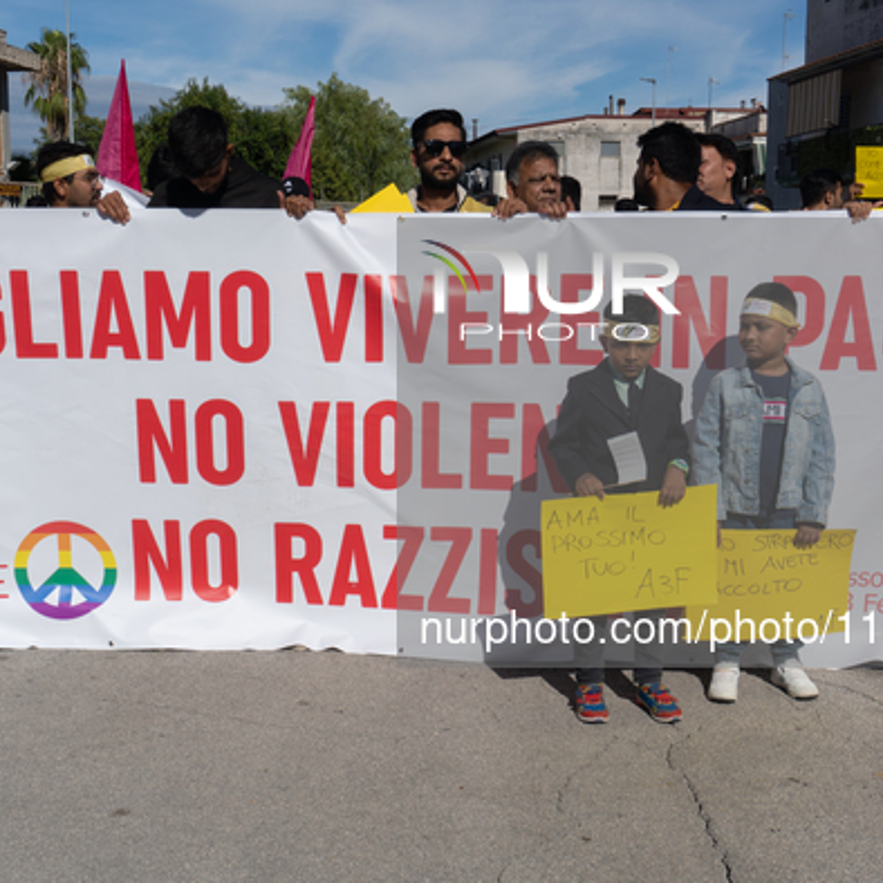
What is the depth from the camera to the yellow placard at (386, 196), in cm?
458.2
